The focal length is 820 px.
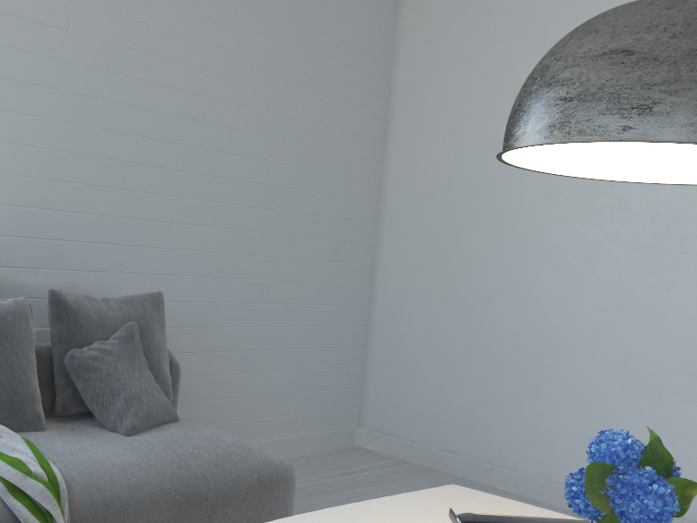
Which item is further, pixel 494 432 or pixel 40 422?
pixel 494 432

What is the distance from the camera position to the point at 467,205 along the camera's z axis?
5.38 metres

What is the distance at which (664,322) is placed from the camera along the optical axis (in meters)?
4.49

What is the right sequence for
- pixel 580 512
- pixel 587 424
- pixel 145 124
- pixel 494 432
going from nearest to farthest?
pixel 580 512, pixel 145 124, pixel 587 424, pixel 494 432

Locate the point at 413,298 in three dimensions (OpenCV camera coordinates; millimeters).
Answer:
(448, 257, 5628)

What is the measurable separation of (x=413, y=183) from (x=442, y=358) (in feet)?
4.00

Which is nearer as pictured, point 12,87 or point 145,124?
point 12,87

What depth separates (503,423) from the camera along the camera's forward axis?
5.11 m

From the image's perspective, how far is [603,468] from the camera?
1597 mm

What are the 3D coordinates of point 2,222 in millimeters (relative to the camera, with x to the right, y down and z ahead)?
(-1651, -187, 3840)

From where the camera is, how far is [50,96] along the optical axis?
3979 millimetres

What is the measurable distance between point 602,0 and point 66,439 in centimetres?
379

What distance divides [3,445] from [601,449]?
2142mm

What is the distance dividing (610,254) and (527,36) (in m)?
1.48

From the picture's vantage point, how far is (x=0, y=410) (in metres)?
3.16

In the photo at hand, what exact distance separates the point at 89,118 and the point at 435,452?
303 centimetres

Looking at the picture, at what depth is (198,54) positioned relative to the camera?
4624 mm

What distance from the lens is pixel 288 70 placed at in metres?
5.15

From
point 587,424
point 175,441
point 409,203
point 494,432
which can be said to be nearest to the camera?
point 175,441

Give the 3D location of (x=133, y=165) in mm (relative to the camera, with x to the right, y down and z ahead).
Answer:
(-1156, -516, 4355)

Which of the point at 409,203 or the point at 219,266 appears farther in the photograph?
the point at 409,203

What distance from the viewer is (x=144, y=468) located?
306 cm

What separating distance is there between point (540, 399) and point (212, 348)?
1999 millimetres
